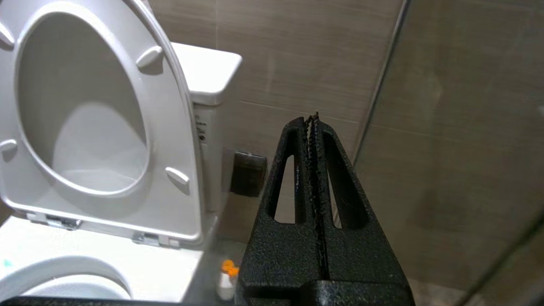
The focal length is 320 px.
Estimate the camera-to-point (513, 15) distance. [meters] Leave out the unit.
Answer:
0.593
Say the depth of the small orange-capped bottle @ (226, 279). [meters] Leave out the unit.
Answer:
0.797
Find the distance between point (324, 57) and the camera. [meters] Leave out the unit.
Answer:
0.704
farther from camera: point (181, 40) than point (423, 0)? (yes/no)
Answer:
yes
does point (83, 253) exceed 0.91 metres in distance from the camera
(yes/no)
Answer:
no
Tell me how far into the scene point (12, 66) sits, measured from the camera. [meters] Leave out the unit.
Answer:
0.482
